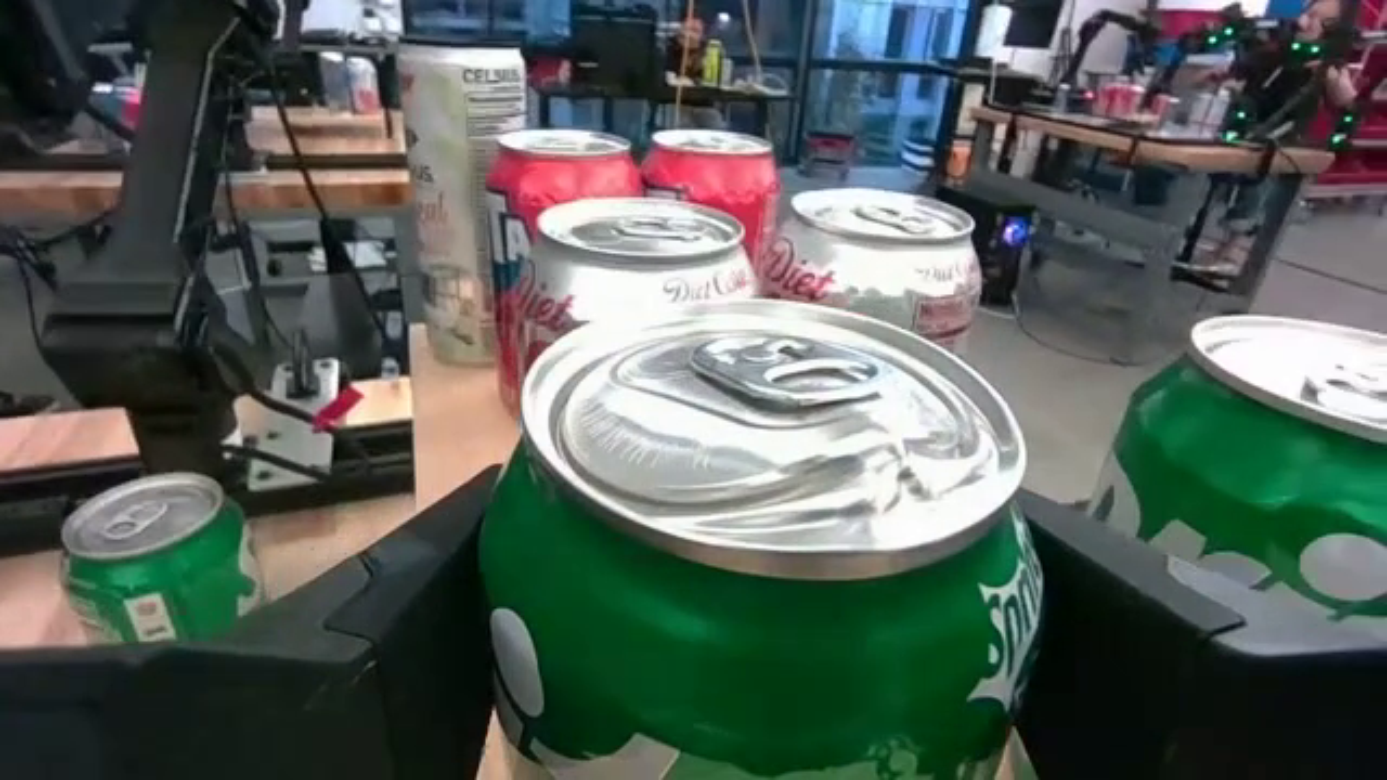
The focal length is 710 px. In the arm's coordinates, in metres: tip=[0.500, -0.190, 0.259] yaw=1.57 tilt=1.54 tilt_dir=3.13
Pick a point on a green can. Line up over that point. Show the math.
Green can: at (746, 566)
Where the gripper would land: (758, 501)
Offset right in the image ~ -0.007 m
Offset up in the image ~ -0.047 m
Image right, in the arm's axes = (cos(yaw), sin(yaw)) = (cos(1.57), sin(1.57)) = (0.001, 1.000)
Image up, in the arm's axes = (-sin(yaw), cos(yaw)) = (-1.000, 0.001)
Move = offset right * image right + offset up * image up = -0.007 * (0.001, 1.000) + (-0.047) * (-1.000, 0.001) = (0.047, -0.007) m
Target = tip + move = (0.500, -0.190) + (0.047, -0.007) = (0.547, -0.197) m
Distance to move = sqrt(0.047**2 + (-0.007)**2) = 0.048 m
Lined up before the move (within 0.02 m)? 0.048 >= 0.02, so no
